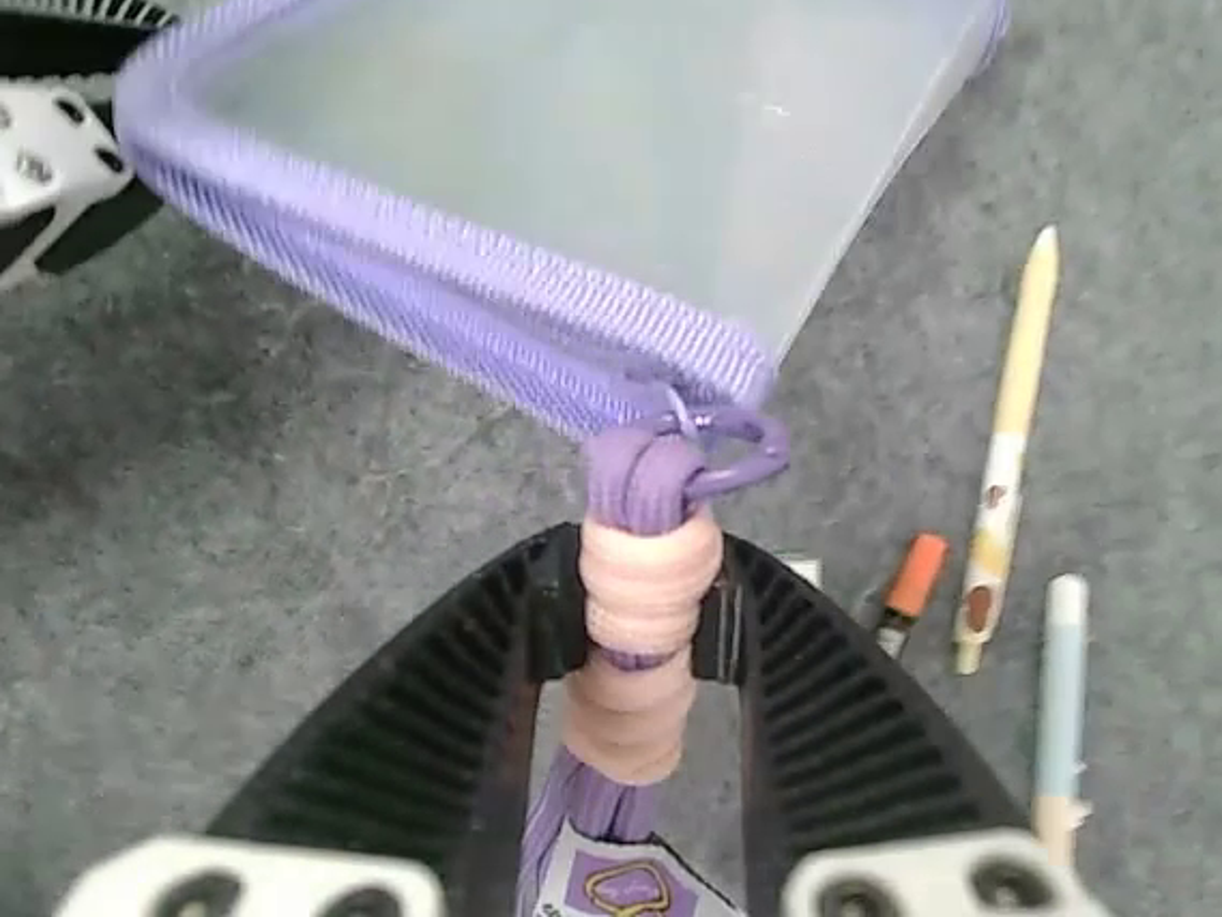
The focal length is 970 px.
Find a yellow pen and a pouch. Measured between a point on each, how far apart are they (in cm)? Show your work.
Yellow pen: at (1008, 426), depth ≈ 31.6 cm
Pouch: at (580, 99), depth ≈ 26.5 cm
Offset across the image ≈ 16.1 cm
Depth offset = 31.6 − 26.5 = 5.1 cm
Distance = √(offset across the image² + depth offset²) = √(16.1² + 5.1²) = 16.9 cm
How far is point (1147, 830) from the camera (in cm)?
33.5
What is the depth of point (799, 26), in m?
0.29
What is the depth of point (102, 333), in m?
0.26
